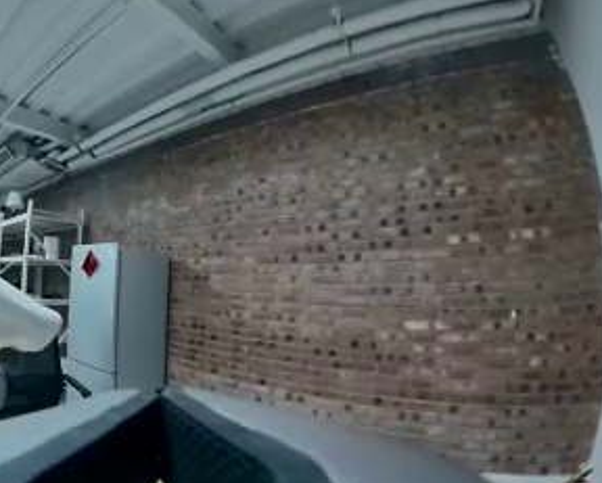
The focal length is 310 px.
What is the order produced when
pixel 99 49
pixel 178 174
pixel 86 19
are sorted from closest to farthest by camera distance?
pixel 86 19
pixel 99 49
pixel 178 174

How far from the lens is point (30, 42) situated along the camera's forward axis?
50.62 inches

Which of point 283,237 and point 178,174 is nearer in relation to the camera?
point 283,237

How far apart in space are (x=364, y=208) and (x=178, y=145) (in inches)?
56.93

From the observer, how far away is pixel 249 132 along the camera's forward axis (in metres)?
2.059

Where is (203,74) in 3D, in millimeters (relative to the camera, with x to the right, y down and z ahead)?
(-643, -1259, 2125)

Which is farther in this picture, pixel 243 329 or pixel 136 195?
pixel 136 195

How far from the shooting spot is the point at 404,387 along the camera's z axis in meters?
1.629

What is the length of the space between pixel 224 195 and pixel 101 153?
1.267m

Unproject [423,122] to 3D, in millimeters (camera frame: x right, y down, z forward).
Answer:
(676, -610, 1726)

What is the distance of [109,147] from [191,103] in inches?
36.06

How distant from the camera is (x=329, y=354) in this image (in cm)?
176.6

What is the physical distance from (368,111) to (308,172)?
487mm

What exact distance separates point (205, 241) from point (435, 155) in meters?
1.455

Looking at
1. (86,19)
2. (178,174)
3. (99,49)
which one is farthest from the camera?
(178,174)

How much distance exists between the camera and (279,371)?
1836 mm

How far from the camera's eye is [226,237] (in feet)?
6.671

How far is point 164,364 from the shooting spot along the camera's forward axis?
79.25 inches

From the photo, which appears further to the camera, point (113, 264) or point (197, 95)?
point (197, 95)

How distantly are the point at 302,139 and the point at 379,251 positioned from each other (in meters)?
0.792

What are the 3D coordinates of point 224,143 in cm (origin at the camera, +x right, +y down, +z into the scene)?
(-49.6, -68.7, 211.5)

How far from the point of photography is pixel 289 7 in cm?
164.5

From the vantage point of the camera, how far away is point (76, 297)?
1672 mm
